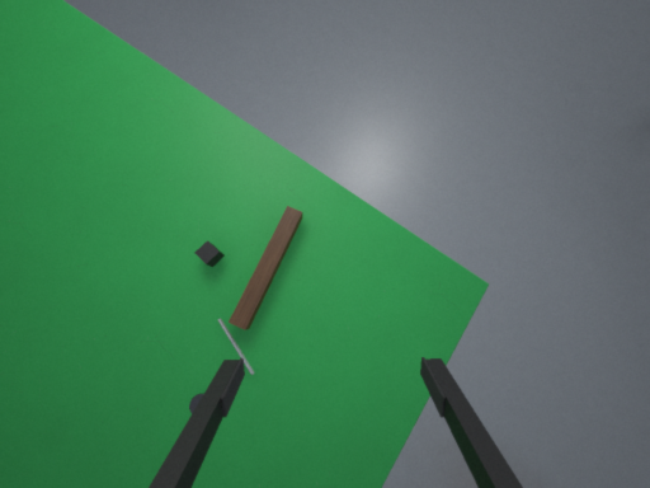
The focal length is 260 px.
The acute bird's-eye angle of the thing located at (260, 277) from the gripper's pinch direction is 67 deg.
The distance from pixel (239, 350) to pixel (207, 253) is 10.4 centimetres.
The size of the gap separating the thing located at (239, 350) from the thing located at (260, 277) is 0.8 centimetres.
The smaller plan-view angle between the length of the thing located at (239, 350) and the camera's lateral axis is 53 deg.
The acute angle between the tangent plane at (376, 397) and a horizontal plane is 0 deg.
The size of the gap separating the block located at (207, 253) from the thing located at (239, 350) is 5.6 centimetres.
